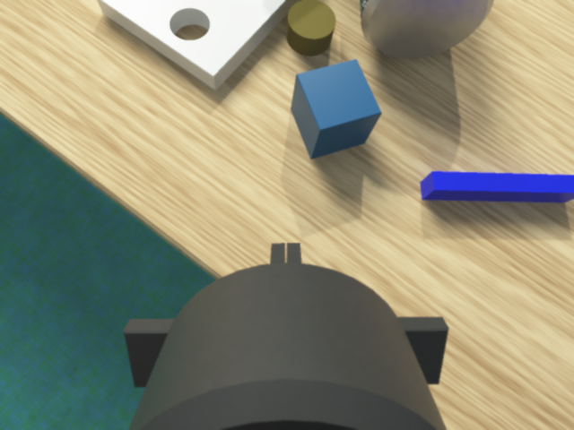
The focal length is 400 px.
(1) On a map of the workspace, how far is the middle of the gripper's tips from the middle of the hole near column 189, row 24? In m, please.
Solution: 0.166
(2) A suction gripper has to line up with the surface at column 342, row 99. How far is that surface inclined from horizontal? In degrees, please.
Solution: 0
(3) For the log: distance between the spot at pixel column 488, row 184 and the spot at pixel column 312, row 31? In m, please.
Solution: 0.141
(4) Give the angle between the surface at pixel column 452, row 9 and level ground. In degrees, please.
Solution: 90
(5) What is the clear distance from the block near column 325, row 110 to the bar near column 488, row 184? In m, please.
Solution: 0.041
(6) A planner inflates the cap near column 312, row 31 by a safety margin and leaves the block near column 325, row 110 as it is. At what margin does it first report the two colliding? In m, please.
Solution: 0.033
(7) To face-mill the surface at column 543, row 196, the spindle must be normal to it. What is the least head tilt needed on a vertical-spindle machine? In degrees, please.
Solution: 89
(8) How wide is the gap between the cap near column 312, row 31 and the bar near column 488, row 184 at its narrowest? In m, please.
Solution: 0.107
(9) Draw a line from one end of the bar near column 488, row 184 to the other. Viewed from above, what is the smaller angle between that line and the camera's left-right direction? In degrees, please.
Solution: 0
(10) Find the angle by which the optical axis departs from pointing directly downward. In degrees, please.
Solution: 18
